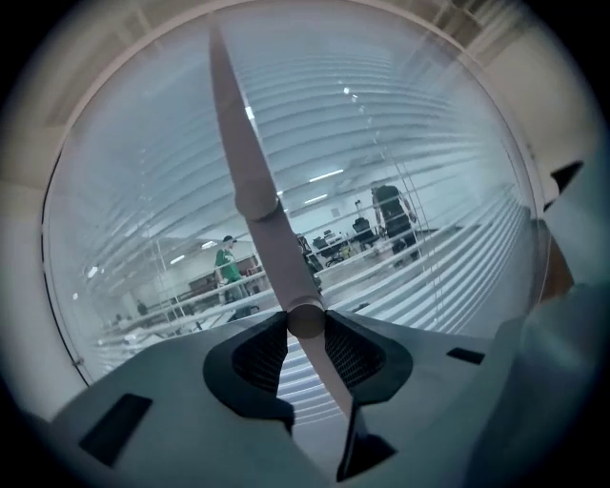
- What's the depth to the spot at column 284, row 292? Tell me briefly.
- 0.098 m.
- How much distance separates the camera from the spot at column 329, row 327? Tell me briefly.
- 0.087 m or so.
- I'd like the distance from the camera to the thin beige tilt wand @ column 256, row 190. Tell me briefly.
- The depth is 0.092 m.
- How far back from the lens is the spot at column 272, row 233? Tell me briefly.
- Maybe 0.098 m.
